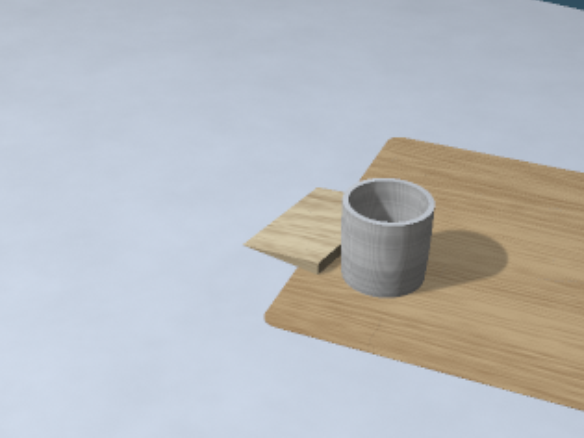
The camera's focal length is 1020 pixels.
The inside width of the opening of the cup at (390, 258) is 2.0 inches.
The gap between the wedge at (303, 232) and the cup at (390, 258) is 0.2 inches.
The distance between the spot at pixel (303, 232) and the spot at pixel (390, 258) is 3.6 inches.
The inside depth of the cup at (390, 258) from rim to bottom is 1.9 inches.
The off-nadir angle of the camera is 58 deg.
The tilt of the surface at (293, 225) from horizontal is 9 deg.
